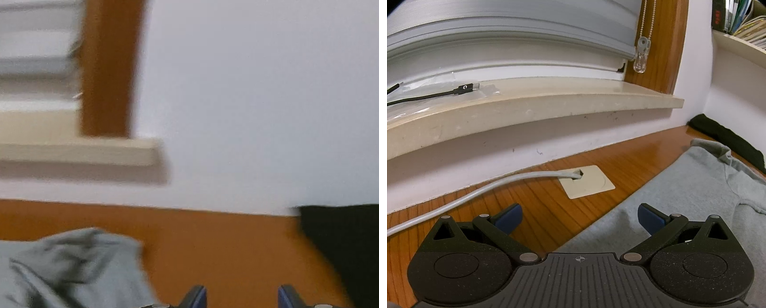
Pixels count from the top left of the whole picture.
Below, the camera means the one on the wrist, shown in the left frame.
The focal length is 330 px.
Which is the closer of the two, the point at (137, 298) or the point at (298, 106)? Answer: The point at (137, 298) sits closer.
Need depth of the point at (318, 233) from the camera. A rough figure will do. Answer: About 19in.
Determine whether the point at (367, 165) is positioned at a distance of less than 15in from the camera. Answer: nope
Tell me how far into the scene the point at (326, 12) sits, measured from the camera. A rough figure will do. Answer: Estimated at 16in.
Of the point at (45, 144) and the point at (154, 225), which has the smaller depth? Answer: That would be the point at (45, 144).
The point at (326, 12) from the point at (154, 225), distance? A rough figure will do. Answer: Roughly 16in in a straight line.
